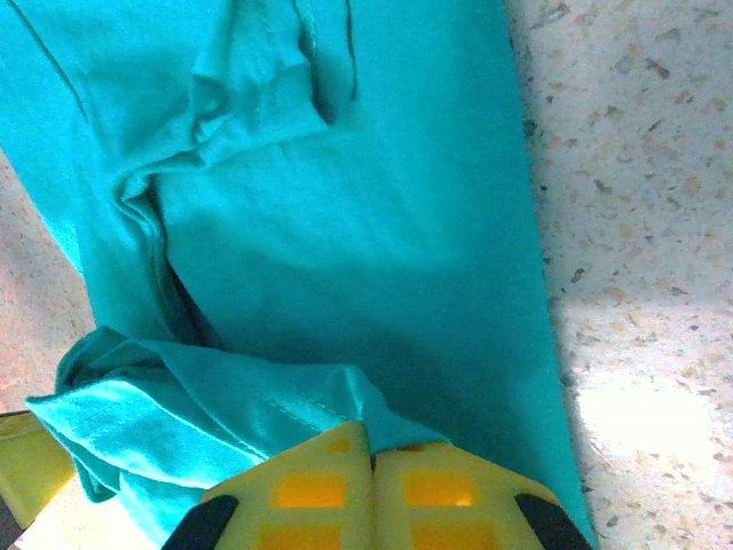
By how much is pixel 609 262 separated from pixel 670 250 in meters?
0.011

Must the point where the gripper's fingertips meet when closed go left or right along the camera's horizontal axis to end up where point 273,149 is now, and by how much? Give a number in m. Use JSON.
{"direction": "left", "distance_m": 0.027}

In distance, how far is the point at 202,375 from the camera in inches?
4.92

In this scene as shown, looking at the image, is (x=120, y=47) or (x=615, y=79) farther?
(x=120, y=47)

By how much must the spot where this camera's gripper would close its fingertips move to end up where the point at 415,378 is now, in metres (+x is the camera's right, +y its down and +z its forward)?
(0.012, -0.007, 0.033)

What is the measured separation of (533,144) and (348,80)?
4.4 centimetres

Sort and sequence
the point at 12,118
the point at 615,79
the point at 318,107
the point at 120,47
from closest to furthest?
1. the point at 615,79
2. the point at 318,107
3. the point at 120,47
4. the point at 12,118

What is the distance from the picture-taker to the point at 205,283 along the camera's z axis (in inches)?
5.88

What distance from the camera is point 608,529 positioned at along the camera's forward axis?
0.120 metres

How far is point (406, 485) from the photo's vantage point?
0.069 meters

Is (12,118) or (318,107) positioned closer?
(318,107)

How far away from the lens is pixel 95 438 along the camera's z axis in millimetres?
133

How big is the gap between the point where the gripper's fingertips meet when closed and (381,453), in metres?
0.017

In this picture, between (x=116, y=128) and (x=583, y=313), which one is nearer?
(x=583, y=313)

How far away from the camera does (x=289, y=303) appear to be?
13.6 cm

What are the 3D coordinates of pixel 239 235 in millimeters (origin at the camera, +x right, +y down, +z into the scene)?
(-39, -13, 135)

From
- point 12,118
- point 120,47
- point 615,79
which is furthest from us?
point 12,118

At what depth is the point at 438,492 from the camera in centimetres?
7.2

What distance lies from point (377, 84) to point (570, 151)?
45 millimetres

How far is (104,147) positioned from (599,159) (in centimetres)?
13.7

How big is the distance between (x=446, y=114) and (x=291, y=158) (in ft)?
0.141

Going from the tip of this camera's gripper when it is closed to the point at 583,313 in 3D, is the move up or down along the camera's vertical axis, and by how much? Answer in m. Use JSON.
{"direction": "up", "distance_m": 0.027}

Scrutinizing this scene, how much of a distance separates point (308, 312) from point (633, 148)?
0.091 m

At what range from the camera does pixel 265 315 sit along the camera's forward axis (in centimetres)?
14.2

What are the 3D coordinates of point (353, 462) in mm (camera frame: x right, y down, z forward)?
(-2, 30, 73)

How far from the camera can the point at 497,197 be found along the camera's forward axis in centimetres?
9.9

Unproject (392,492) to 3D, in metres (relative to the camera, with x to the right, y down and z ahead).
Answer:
(0.003, 0.031, 0.065)
